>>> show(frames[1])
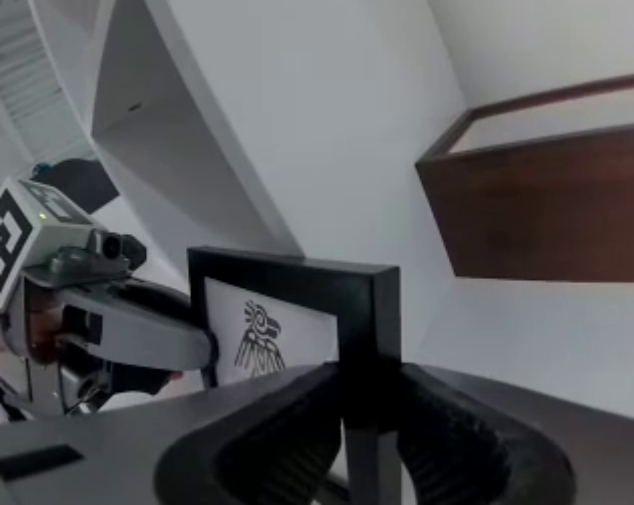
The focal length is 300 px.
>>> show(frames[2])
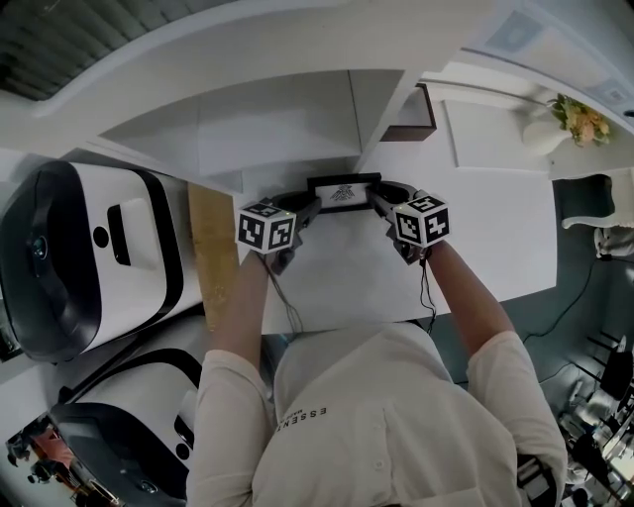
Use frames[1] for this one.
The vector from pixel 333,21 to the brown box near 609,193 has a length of 0.167 metres.
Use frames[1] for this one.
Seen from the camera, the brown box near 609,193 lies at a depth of 0.106 metres.
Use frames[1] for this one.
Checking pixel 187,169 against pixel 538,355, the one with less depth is pixel 538,355.
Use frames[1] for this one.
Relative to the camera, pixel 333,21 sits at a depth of 0.130 metres.
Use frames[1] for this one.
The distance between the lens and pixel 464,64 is 0.222 metres.
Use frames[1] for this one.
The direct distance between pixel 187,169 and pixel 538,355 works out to 0.374 metres.
